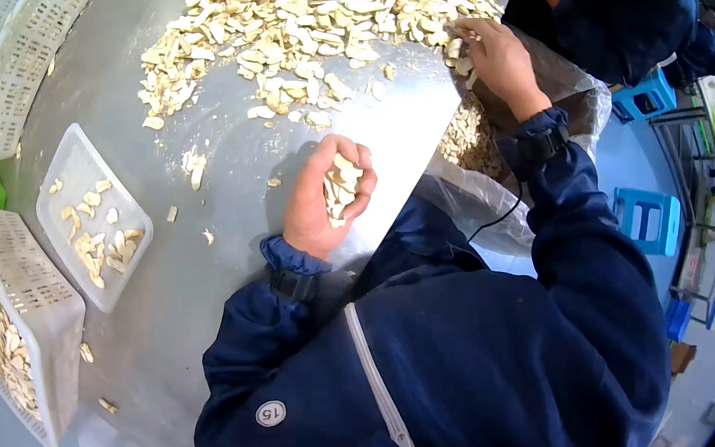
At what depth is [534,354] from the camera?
15.1 centimetres

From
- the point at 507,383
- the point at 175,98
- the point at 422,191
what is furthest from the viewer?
the point at 422,191

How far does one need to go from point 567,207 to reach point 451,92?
0.22 metres

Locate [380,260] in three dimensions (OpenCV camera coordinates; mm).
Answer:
(32, 52, 399)

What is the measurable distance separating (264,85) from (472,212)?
1.347ft

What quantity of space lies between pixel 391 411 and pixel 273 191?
28.3cm

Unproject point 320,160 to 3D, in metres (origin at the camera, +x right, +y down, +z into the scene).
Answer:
(-0.035, -0.060, 0.270)

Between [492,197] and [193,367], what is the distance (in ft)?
1.90

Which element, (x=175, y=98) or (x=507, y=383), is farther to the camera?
(x=175, y=98)

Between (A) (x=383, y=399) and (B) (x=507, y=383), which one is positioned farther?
(A) (x=383, y=399)

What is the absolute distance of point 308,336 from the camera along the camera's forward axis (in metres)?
0.28

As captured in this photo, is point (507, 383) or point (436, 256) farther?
point (436, 256)

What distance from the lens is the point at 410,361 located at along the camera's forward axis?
0.645ft

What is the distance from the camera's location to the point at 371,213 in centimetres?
36.8

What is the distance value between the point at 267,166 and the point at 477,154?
2.324ft

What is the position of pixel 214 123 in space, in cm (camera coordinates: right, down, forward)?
(-19.0, -13.2, 33.5)

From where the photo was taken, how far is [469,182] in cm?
47.9

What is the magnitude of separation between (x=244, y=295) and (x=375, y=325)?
0.554 ft

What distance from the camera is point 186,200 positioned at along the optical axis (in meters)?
0.34

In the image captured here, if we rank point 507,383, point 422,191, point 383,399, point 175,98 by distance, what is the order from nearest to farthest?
point 507,383
point 383,399
point 175,98
point 422,191

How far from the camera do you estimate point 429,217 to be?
507mm

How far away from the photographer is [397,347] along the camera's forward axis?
0.21m

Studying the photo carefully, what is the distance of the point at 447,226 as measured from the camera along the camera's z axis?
510 mm
